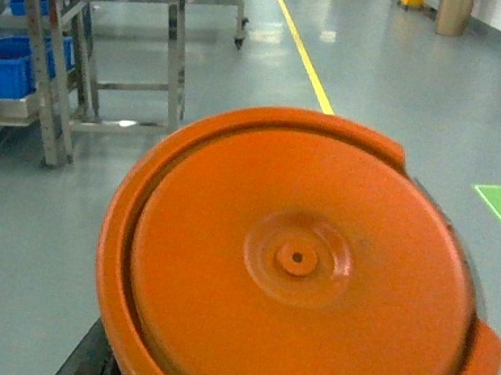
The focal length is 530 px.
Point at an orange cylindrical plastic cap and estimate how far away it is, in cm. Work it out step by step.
Position in the image: (295, 299)
Opposite edges: (116, 357), (456, 242)
Span in the image = √((456 - 116)² + (357 - 242)²) = 359 px
Actual span ≈ 4.5 cm
Distance from the camera = focal length · actual span / span in the image = 530 · 4.5 / 359 = 6.6 cm
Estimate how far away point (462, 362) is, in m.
0.064
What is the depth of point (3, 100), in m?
2.023
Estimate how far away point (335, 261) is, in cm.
6.6
